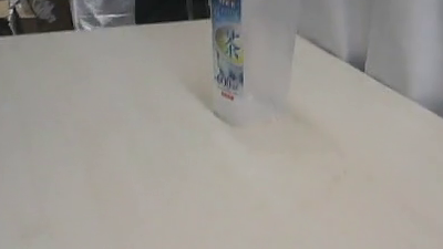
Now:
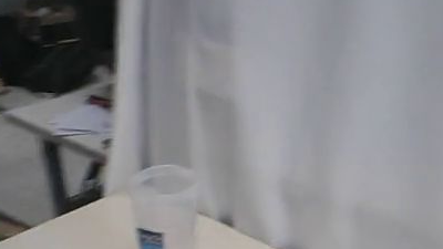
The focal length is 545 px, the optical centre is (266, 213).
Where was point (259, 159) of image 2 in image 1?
out of view
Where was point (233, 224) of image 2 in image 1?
[363, 69]
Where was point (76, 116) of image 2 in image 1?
out of view
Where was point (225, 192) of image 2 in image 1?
[364, 15]
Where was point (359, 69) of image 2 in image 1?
out of view
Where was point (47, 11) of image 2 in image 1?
out of view
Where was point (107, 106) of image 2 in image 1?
out of view
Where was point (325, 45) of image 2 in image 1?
out of view
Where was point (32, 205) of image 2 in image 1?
hidden
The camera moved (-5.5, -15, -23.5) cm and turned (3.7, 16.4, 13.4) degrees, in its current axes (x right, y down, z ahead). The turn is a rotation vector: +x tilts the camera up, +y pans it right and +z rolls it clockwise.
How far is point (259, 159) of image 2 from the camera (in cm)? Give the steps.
Same point in image 1: out of view, so can't triangulate
Depth by eye: about 80.3 cm
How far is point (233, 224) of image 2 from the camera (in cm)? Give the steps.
Same point in image 1: (363, 69)
Lens distortion: small
Corrected for the turn = (363, 69) rotated by (-3.7, -16.4, -13.4) degrees = (175, 106)
Shift in y = 106 - 224 = -118 px
Pixels from centre = 106 - 213 = -107 px
Depth = (focal length * move down - pixels from centre * move ahead) / shift = (545 * (-15) - (-107) * (-23.5)) / (-118) = (-8175 - 2514.5) / (-118) = -10689.5 / (-118) = 90.6 cm
